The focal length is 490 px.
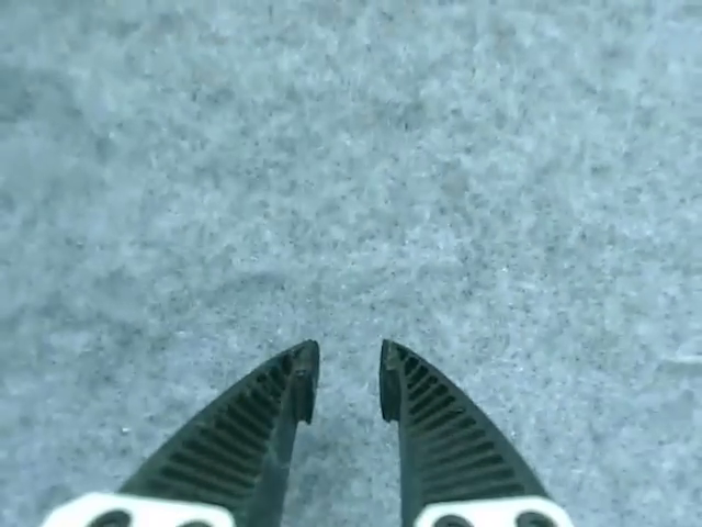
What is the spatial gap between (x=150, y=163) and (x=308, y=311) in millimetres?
59

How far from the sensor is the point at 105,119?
0.134 metres

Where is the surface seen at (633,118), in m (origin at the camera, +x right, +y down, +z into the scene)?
(0.086, -0.047, 0.158)

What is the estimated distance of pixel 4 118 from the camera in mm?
130

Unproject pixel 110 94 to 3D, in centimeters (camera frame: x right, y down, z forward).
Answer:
(-6.9, -4.6, 13.5)

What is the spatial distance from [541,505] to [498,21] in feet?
0.457

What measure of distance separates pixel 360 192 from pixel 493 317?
5.2 centimetres

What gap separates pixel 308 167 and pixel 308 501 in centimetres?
9.0

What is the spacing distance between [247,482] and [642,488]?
12.0 cm

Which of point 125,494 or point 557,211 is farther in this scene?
point 557,211

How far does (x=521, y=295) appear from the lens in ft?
0.473

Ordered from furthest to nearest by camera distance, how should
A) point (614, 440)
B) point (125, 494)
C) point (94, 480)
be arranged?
point (614, 440)
point (94, 480)
point (125, 494)

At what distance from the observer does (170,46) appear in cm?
13.9

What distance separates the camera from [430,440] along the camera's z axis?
0.302 ft

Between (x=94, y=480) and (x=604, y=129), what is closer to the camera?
(x=94, y=480)

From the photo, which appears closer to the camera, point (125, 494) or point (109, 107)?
point (125, 494)

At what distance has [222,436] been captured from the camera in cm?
9.0

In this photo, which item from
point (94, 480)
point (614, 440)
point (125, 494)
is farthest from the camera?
point (614, 440)

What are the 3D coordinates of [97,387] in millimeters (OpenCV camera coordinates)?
(-67, 31, 125)

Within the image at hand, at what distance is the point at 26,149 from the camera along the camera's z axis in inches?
5.13

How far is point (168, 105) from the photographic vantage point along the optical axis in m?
0.137

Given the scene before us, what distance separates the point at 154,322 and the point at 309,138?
6.5cm

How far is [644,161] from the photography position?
0.156 metres
